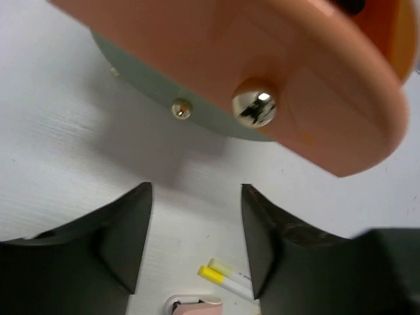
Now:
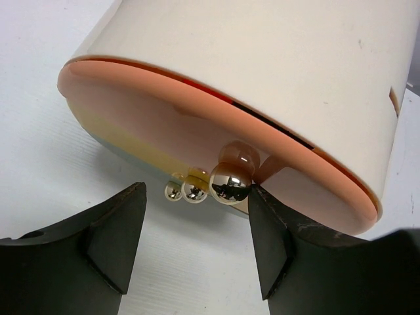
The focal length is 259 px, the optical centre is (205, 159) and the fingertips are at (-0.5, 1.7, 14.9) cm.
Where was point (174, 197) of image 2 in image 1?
[182, 115]
